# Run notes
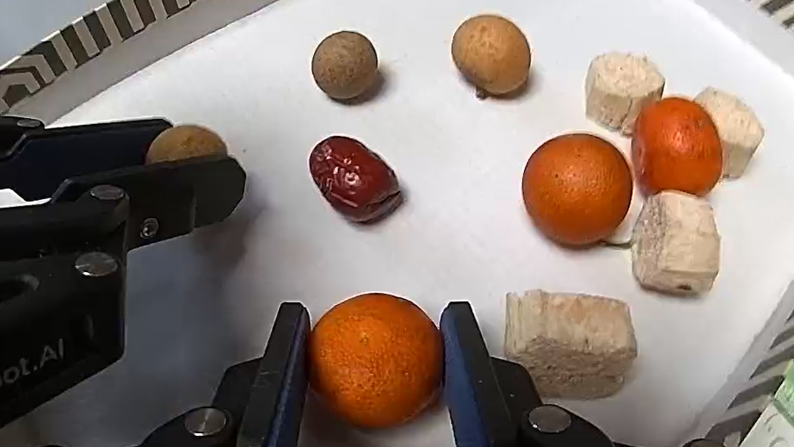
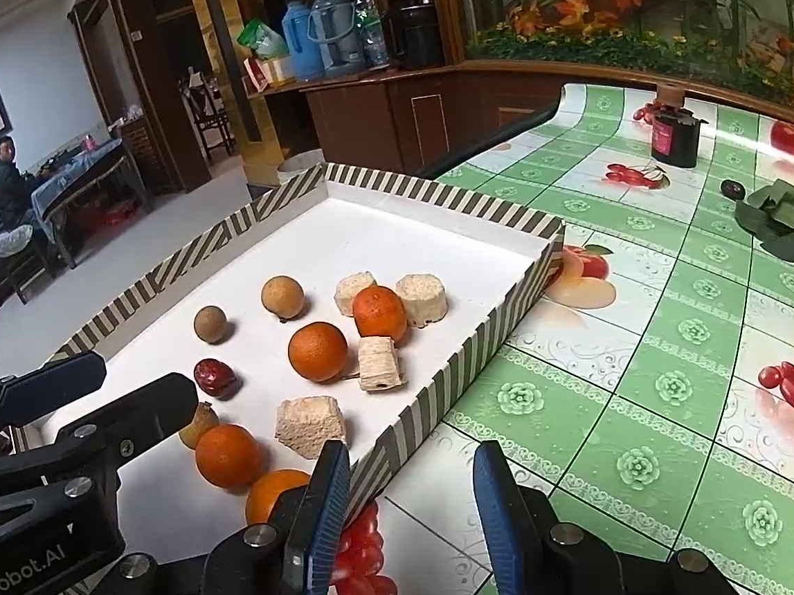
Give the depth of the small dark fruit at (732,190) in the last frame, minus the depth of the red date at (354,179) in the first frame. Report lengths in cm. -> 15.9 cm
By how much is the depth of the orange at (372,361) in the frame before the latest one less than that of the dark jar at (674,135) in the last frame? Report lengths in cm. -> 24.8 cm
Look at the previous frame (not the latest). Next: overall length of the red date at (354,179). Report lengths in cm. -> 2.9 cm
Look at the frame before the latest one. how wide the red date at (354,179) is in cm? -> 1.9 cm
